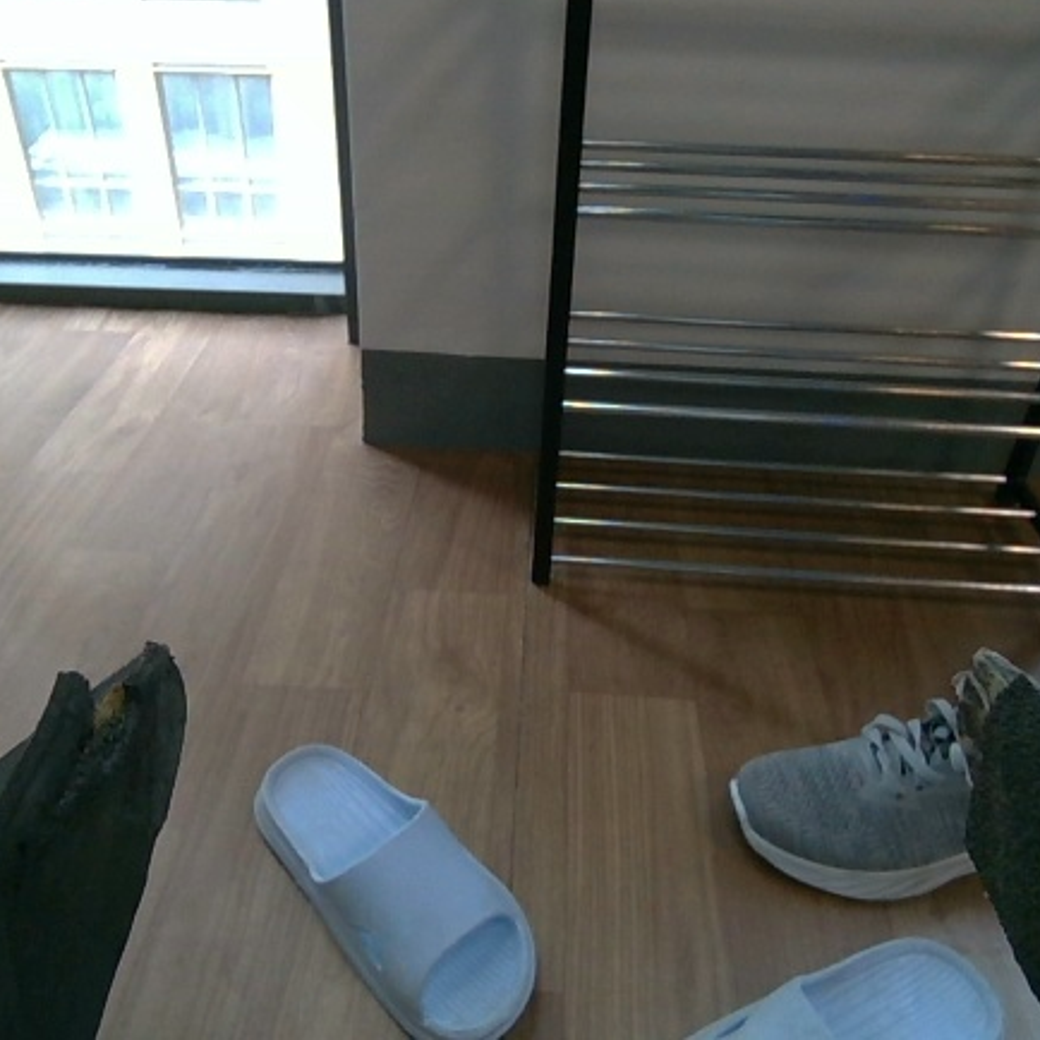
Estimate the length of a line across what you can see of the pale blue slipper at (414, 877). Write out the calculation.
Actual size ≈ 9.4 cm
Edge pixels: (335, 941), (459, 842)
Size in pixels = √((459 − 335)² + (941 − 842)²) = 159 px
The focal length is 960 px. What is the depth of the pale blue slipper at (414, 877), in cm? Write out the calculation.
Distance = focal length × actual size ÷ size in pixels = 960 × 9.4 ÷ 159 = 56.8 cm
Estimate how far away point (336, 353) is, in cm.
130.9
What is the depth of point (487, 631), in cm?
82.9
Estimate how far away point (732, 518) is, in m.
0.959
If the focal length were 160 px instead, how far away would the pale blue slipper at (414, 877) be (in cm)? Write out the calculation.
Distance = focal length × actual size ÷ size in pixels = 160 × 9.4 ÷ 159 = 9.5 cm
